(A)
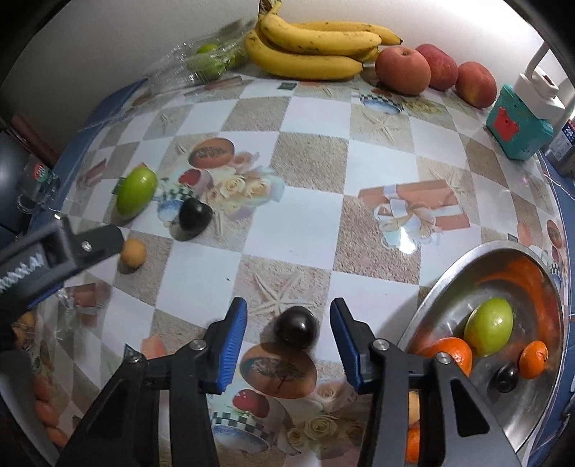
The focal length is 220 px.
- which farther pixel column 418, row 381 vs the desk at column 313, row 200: desk at column 313, row 200
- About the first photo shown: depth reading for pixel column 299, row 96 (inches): 8
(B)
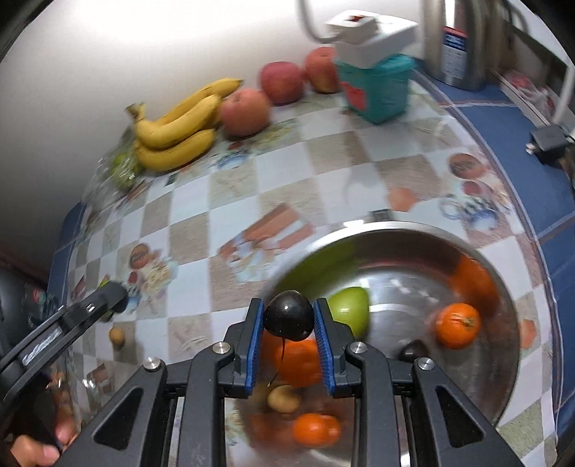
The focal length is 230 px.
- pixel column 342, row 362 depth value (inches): 3
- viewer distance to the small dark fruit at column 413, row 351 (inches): 5
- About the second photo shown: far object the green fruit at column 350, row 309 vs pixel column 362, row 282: pixel column 362, row 282
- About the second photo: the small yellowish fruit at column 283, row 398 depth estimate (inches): 6
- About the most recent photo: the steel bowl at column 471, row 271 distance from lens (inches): 5
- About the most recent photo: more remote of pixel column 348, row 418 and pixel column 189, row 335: pixel column 189, row 335
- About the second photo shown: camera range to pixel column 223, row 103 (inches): 11
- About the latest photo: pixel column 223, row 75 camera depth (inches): 13
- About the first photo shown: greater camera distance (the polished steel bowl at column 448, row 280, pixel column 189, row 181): pixel column 189, row 181
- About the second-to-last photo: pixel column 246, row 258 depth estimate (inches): 6
